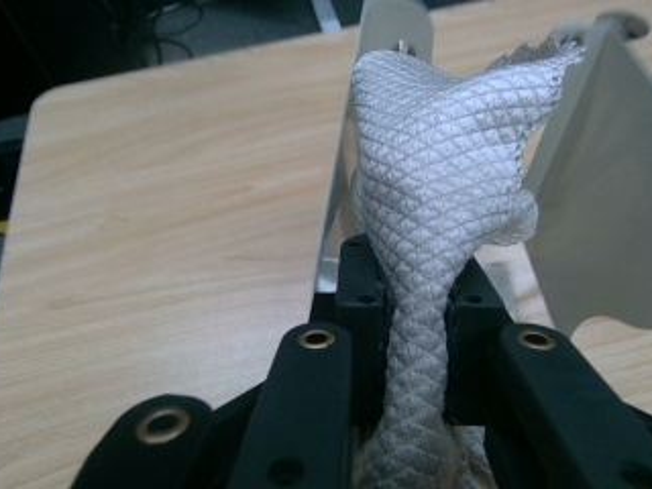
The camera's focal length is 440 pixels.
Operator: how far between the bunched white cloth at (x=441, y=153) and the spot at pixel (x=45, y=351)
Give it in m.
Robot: Approximately 0.284 metres
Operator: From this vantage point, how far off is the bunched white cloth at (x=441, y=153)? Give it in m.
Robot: Approximately 0.088 metres
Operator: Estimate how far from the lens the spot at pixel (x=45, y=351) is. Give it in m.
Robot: Approximately 0.279 metres
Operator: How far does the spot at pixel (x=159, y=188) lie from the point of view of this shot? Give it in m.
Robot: Approximately 0.343 metres
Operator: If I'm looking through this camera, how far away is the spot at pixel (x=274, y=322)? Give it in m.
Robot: Approximately 0.273 metres
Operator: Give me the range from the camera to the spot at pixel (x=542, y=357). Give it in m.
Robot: Approximately 0.066 metres
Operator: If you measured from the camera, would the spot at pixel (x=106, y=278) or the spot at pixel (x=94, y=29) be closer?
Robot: The spot at pixel (x=106, y=278)
